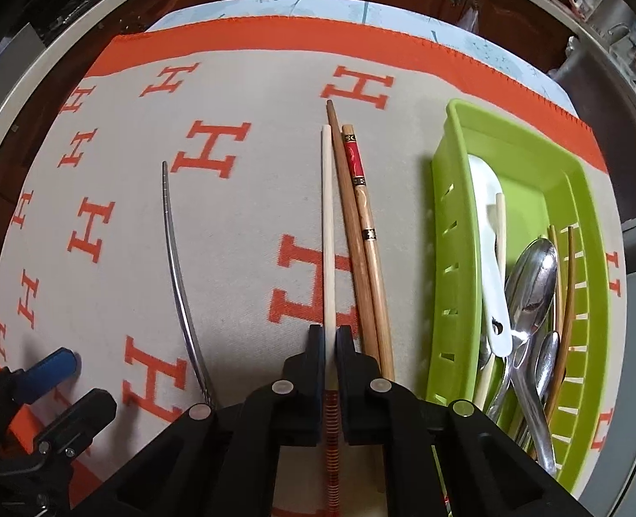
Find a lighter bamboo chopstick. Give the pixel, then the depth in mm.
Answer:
(370, 242), 133 mm

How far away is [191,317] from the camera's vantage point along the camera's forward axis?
12.7 cm

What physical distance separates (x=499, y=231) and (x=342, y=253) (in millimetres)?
91

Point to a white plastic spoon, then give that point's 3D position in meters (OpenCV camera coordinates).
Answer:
[491, 251], at (0.092, -0.005, 0.119)

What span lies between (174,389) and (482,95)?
0.32 metres

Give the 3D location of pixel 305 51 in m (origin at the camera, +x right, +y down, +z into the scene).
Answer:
(-0.013, -0.182, 0.181)

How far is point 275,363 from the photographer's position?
12.2 centimetres

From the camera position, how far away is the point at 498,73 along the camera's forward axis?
0.19 m

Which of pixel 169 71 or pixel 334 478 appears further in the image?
pixel 169 71

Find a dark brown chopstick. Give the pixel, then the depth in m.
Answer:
[347,216], 0.138 m

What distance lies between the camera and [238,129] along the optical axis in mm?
157

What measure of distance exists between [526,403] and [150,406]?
215 mm

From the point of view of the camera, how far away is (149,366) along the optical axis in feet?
0.39

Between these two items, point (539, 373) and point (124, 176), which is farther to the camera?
point (124, 176)

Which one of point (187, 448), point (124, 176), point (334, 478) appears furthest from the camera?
point (124, 176)

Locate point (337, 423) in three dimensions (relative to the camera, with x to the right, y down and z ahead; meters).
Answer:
(0.009, 0.079, 0.111)

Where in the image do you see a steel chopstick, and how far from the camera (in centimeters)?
(173, 259), 13.5 centimeters

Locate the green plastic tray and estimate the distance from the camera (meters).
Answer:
[444,251], 0.123 meters

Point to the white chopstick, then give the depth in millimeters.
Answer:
[327,233], 138 millimeters

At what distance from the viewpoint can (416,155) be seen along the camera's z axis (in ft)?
0.50

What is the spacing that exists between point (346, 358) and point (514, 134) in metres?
0.16

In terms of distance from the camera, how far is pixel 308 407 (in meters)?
0.07

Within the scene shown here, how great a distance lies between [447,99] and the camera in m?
0.17
